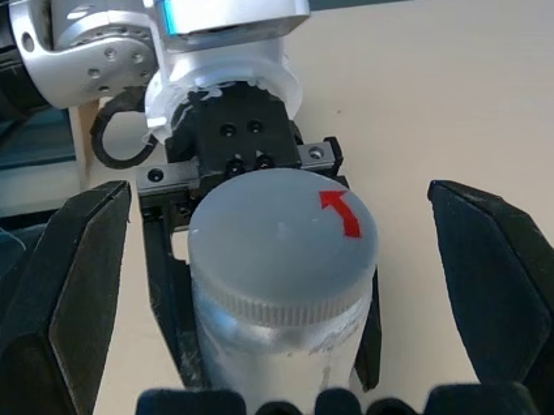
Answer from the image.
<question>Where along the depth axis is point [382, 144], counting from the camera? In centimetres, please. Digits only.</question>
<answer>44.9</answer>
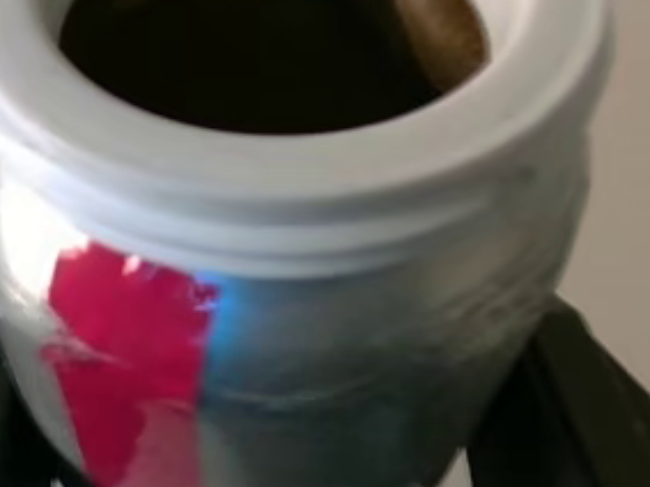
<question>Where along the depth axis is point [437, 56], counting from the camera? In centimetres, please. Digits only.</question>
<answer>8.9</answer>
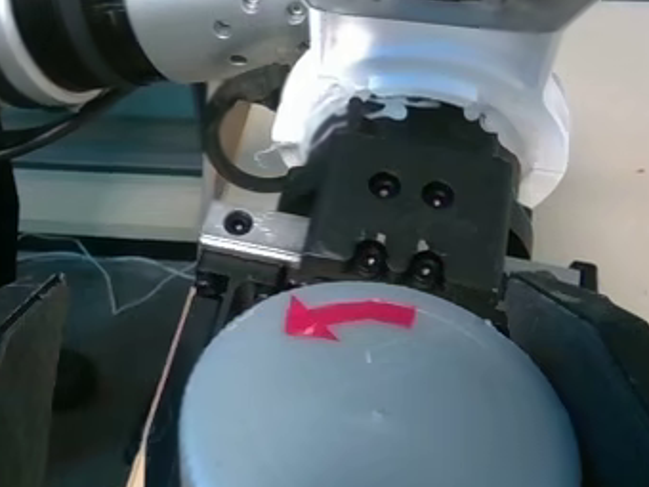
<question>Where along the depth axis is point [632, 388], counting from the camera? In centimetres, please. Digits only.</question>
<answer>9.0</answer>
